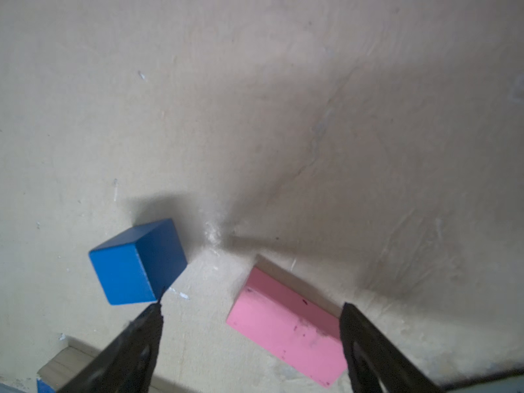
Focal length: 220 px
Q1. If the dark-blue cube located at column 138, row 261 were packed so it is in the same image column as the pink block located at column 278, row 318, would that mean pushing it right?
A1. Yes

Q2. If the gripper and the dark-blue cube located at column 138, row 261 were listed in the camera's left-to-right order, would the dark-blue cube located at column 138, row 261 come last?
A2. No

